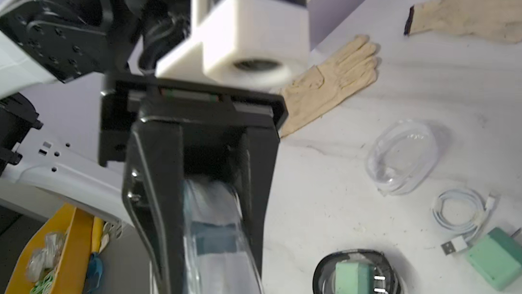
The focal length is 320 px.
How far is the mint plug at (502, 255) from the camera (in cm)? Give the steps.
Real span ≈ 4.9 cm
Opposite edges: (482, 276), (516, 241)
Span in pixels = √((516 - 482)² + (276 - 241)²) = 49 px
Distance = focal length × real span / span in pixels = 320 × 4.9 / 49 = 32.0 cm
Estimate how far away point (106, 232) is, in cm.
81.7
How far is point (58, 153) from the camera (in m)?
0.405
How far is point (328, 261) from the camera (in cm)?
41.9
